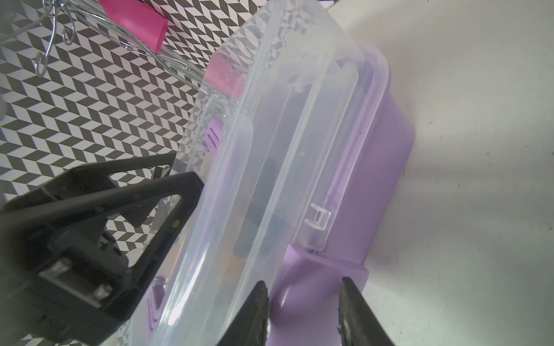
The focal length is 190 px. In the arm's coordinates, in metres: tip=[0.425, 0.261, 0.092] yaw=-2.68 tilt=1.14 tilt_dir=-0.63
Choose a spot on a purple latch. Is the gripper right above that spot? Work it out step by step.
Purple latch: pixel (318, 278)
Where the gripper would land: (294, 288)
Error right in the image ≈ 0.005 m
Error up in the image ≈ 0.004 m
Image right, in the arm's axes = (cos(yaw), sin(yaw)) = (cos(-2.68), sin(-2.68)) = (-0.895, -0.445)
Image up, in the arm's axes = (-sin(yaw), cos(yaw)) = (0.445, -0.895)
Move = error right × image right + error up × image up = 0.005 × (-0.895, -0.445) + 0.004 × (0.445, -0.895) = (-0.003, -0.006) m
New position = tip + move = (0.425, 0.261) + (-0.003, -0.006) = (0.422, 0.255) m
Distance to move = √((-0.003)² + (-0.006)²) = 0.007 m
Lined up (within 0.02 m)? 0.007 < 0.02, so yes
